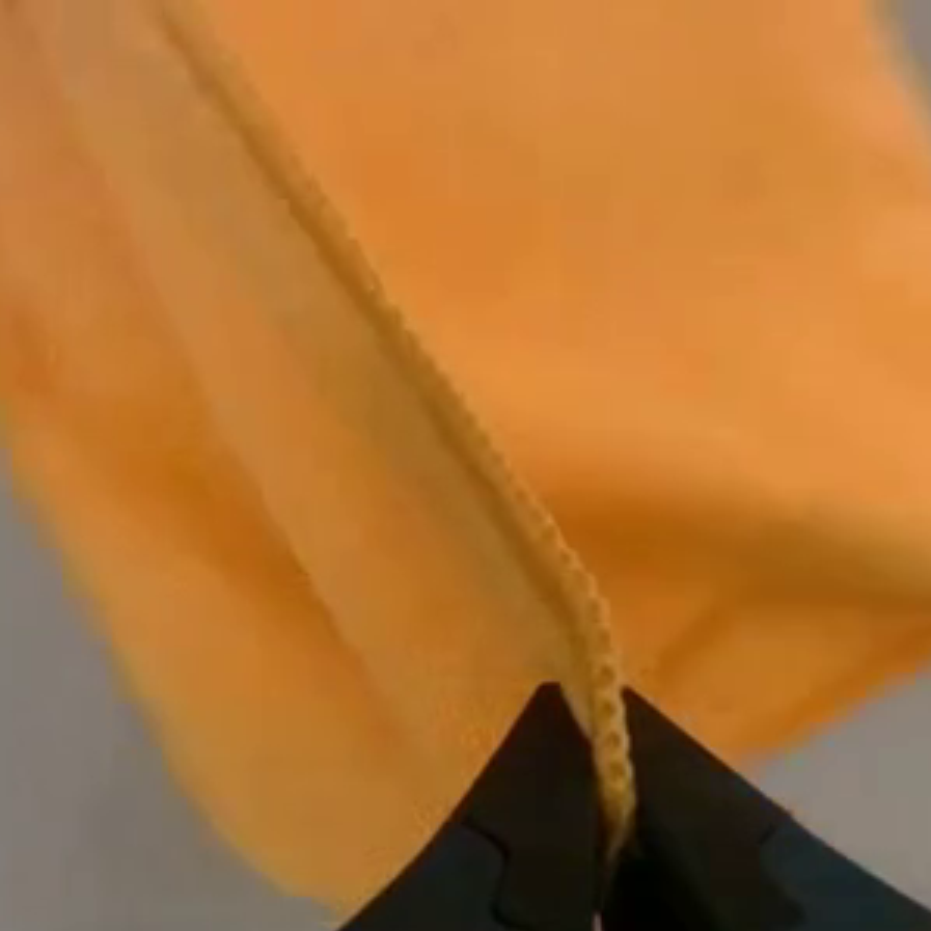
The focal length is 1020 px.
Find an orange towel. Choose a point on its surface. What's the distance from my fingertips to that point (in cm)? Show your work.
Where the fingertips would meet: pixel (606, 734), depth: about 10.9 cm
Orange towel: pixel (521, 375), depth: about 17.0 cm
Ahead = object depth - fingertip depth = 17.0 - 10.9 = 6.1 cm
Right of the fingertips: about -0.8 cm
Down from the fingertips: about -5.0 cm
Total distance = sqrt(ahead^2 + right^2 + down^2) = sqrt(6.1^2 + (-0.8)^2 + (-5.0)^2) = 7.9 cm
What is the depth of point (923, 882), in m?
0.179
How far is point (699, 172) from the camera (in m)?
0.179
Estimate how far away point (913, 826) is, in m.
0.180
